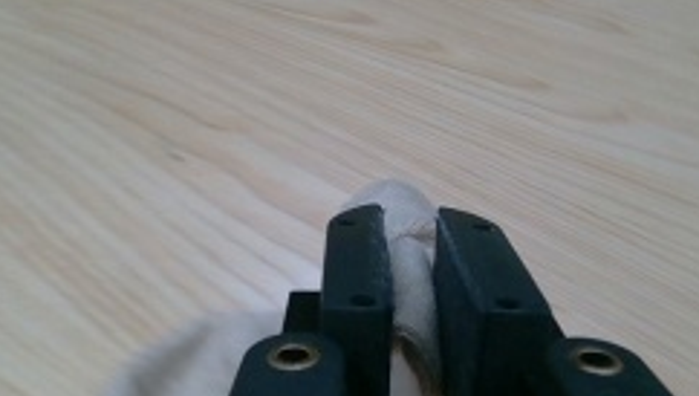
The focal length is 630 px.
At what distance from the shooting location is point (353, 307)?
3.05 inches

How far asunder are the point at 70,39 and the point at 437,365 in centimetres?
25.3

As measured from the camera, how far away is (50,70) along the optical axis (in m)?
0.267

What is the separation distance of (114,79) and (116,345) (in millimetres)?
129

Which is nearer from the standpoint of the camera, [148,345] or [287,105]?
[148,345]

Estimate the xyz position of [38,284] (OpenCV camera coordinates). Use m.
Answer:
(-0.094, 0.026, 0.190)

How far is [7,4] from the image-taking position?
0.307 metres

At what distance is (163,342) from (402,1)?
0.652ft

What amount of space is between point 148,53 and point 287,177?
102mm

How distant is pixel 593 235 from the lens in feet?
0.648

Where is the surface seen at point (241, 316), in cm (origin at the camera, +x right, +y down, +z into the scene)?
(-3.1, 3.4, 17.9)

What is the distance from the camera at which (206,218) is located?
207 mm

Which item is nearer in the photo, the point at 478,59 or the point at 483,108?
the point at 483,108

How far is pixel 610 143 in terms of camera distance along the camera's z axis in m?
0.228

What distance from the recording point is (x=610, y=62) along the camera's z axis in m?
0.263

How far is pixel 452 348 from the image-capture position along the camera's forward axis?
0.288 feet

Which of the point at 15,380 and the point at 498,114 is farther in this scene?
the point at 498,114

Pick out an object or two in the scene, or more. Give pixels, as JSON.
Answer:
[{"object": "beige sock", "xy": [402, 215]}]
